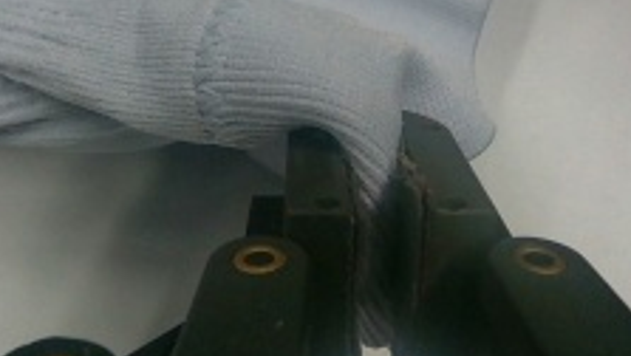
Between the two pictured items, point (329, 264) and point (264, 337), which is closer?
point (264, 337)

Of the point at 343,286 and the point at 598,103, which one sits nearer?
the point at 343,286

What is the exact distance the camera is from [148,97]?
0.107 m

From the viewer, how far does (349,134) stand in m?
0.097

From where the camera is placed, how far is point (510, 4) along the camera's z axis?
0.715ft

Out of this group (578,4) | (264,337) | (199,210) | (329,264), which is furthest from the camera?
(578,4)

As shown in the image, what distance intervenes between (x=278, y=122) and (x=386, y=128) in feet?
0.058

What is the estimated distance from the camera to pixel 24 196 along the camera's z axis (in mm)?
192

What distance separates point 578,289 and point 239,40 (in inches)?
2.40

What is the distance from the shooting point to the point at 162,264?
0.608 feet

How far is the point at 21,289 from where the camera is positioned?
0.182 metres

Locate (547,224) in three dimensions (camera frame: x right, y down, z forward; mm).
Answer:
(71, 14, 190)

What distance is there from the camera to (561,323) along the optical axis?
0.205 ft

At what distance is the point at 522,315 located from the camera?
6.4 cm

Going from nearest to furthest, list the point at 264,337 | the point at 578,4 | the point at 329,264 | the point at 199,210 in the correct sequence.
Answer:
the point at 264,337 < the point at 329,264 < the point at 199,210 < the point at 578,4

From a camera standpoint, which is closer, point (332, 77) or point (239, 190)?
point (332, 77)

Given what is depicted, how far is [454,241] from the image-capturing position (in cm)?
8.0

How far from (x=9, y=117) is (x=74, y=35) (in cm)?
2.9

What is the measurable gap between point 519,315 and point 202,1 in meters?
0.071

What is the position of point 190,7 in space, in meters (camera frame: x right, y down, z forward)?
(-0.021, -0.029, 0.103)

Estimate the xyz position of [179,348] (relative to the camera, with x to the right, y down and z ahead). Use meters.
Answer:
(-0.013, 0.016, 0.059)

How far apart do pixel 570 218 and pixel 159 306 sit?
0.416 ft
